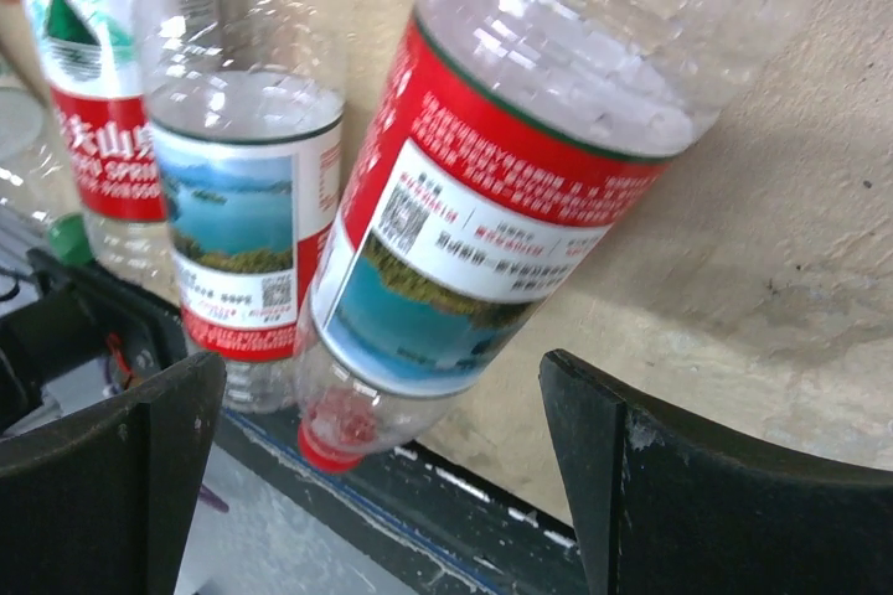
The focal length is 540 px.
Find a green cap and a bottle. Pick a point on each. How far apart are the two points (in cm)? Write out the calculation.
Green cap: pixel (68, 242), depth ≈ 31.6 cm
Bottle: pixel (550, 96), depth ≈ 8.7 cm
Offset across the image ≈ 21.6 cm
Depth offset = 31.6 − 8.7 = 22.9 cm
Total distance = √(offset across the image² + depth offset²) = √(21.6² + 22.9²) = 31.5 cm
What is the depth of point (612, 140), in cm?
9.1
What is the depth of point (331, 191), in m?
0.185
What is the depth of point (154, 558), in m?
0.105
